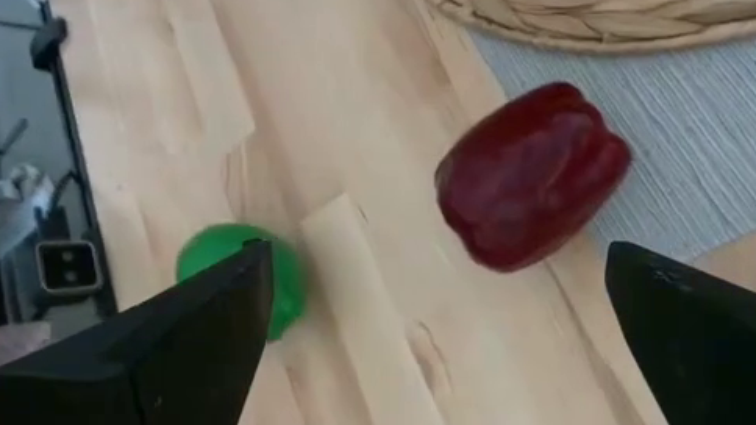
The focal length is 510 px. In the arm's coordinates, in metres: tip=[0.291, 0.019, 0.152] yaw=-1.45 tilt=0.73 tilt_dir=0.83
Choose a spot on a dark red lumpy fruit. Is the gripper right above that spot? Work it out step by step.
Dark red lumpy fruit: at (533, 174)
Going straight down, the gripper lands at: (588, 264)
Offset right in the image ≈ -0.009 m
Offset up in the image ≈ 0.035 m
Image right, in the arm's axes = (cos(yaw), sin(yaw)) = (cos(-1.45), sin(-1.45)) = (0.121, -0.993)
Image up, in the arm's axes = (-sin(yaw), cos(yaw)) = (0.993, 0.121)
Move = offset right × image right + offset up × image up = -0.009 × (0.121, -0.993) + 0.035 × (0.993, 0.121) = (0.034, 0.013) m
Goal = tip + move = (0.291, 0.019) + (0.034, 0.013) = (0.325, 0.032) m
Length of the move = √(0.034² + 0.013²) = 0.036 m
Lined up (within 0.02 m)? 0.036 ≥ 0.02, so no
